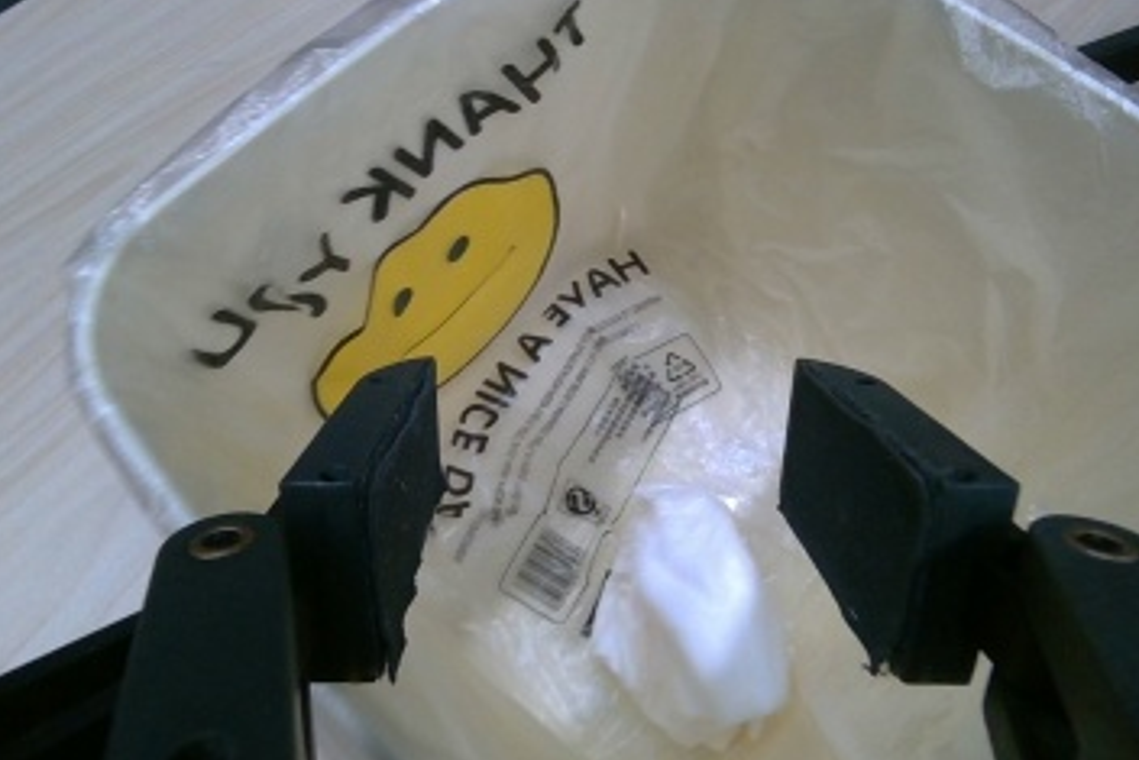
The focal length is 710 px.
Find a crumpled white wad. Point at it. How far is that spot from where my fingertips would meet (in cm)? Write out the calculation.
Where the fingertips would meet: at (616, 425), depth ~ 11.4 cm
Crumpled white wad: at (687, 616), depth ~ 19.8 cm
Ahead = object depth - fingertip depth = 19.8 - 11.4 = 8.4 cm
Right of the fingertips ~ 2.7 cm
Down from the fingertips ~ 5.9 cm
Total distance = sqrt(ahead**2 + right**2 + down**2) = sqrt(8.4**2 + 2.7**2 + 5.9**2) = 10.6 cm
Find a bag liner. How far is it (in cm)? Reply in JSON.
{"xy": [519, 282], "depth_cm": 23.2}
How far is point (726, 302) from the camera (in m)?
0.244
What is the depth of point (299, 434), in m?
0.176
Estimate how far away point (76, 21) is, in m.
0.320
